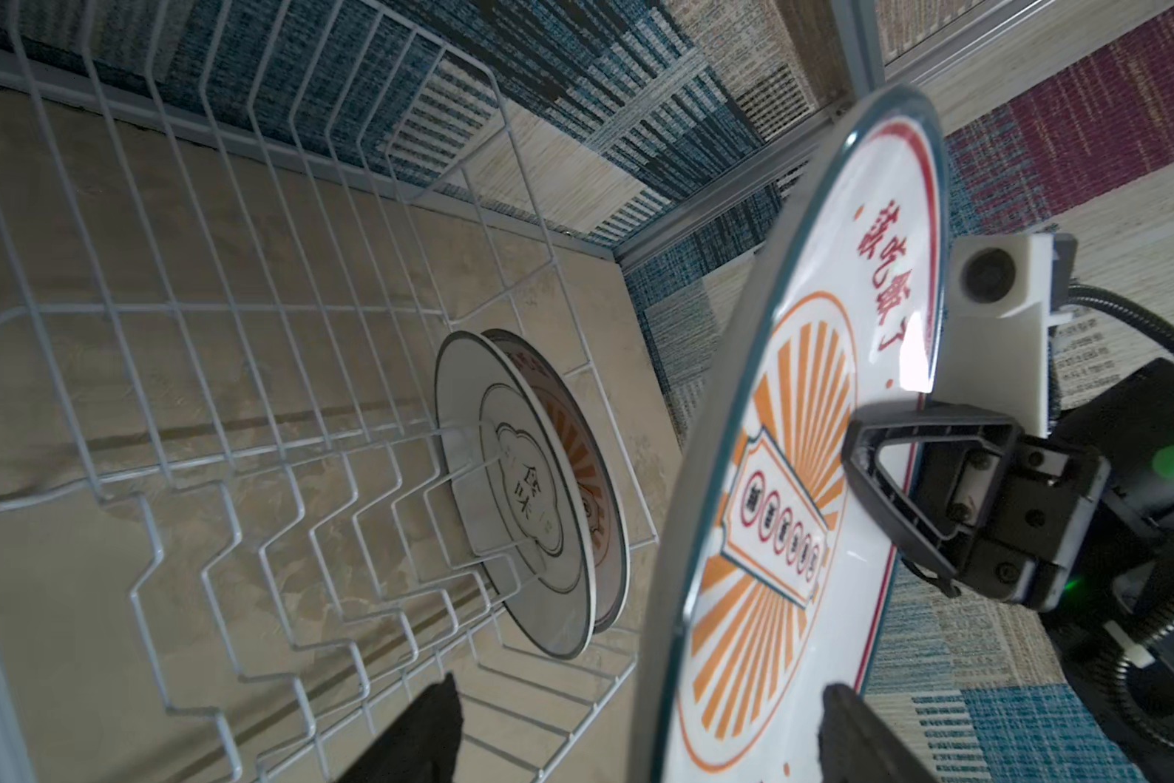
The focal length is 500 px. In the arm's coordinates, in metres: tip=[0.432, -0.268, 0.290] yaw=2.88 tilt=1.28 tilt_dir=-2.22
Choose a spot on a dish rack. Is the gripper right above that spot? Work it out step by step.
Dish rack: pixel (323, 475)
Spot straight below the gripper: (167, 778)
Gap right in the image ≈ 0.013 m
Gap up in the image ≈ 0.154 m
Image right, in the arm's axes = (cos(yaw), sin(yaw)) = (cos(2.88), sin(2.88)) = (-0.966, 0.259)
Image up, in the arm's axes = (-sin(yaw), cos(yaw)) = (-0.259, -0.966)
Move = gap right × image right + gap up × image up = 0.013 × (-0.966, 0.259) + 0.154 × (-0.259, -0.966) = (-0.052, -0.145) m
Target = tip + move = (0.432, -0.268) + (-0.052, -0.145) = (0.380, -0.413) m
Distance to move = √((-0.052)² + (-0.145)²) = 0.154 m
Lined up (within 0.02 m)? 0.154 ≥ 0.02, so no
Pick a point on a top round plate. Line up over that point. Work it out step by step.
Top round plate: pixel (570, 423)
Spot straight below the gripper: (167, 778)
Gap right in the image ≈ 0.059 m
Gap up in the image ≈ 0.139 m
Image right, in the arm's axes = (cos(yaw), sin(yaw)) = (cos(2.88), sin(2.88)) = (-0.966, 0.259)
Image up, in the arm's axes = (-sin(yaw), cos(yaw)) = (-0.259, -0.966)
Move = gap right × image right + gap up × image up = 0.059 × (-0.966, 0.259) + 0.139 × (-0.259, -0.966) = (-0.093, -0.119) m
Target = tip + move = (0.432, -0.268) + (-0.093, -0.119) = (0.339, -0.387) m
Distance to move = √((-0.093)² + (-0.119)²) = 0.151 m
Lined up before moving (within 0.02 m)? 0.151 ≥ 0.02, so no
